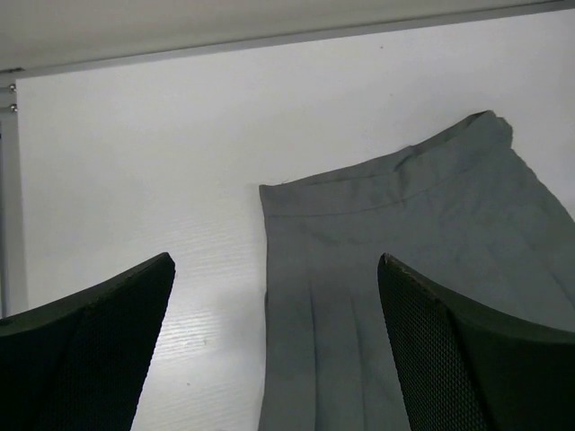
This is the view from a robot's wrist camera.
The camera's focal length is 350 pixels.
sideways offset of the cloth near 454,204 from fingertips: 216 millimetres right
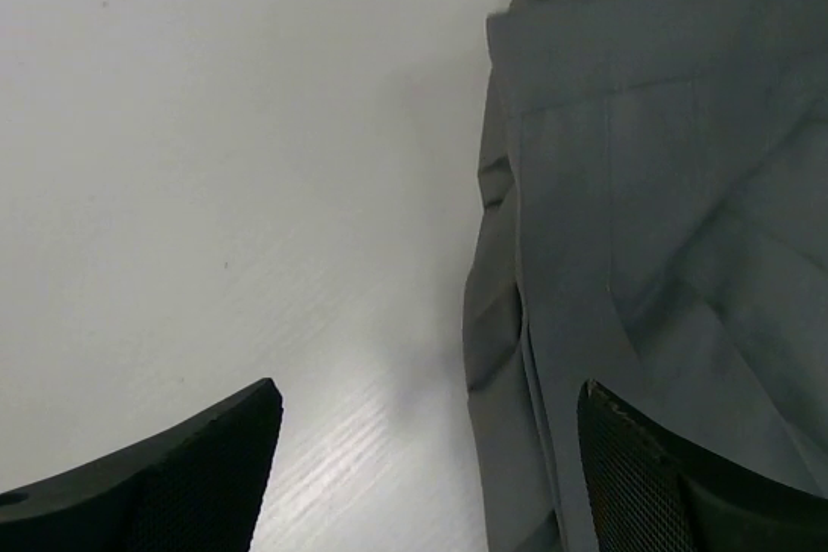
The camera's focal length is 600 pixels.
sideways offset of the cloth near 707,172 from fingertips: 119 millimetres right
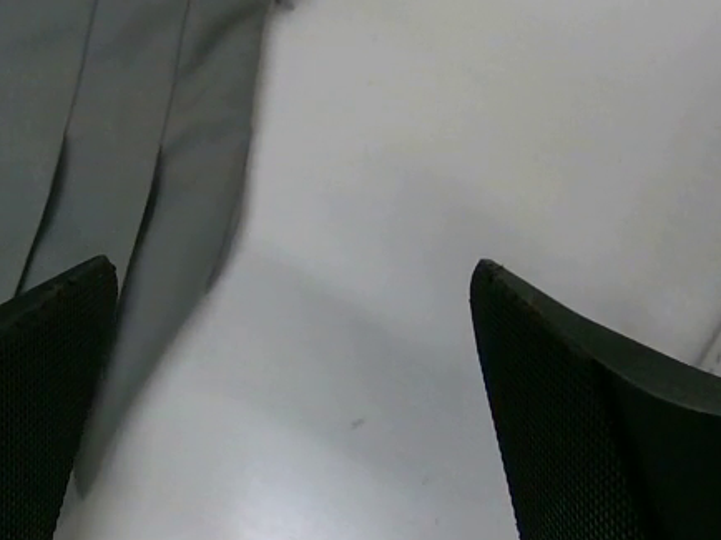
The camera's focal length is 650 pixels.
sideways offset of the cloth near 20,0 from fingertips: 129 millimetres left
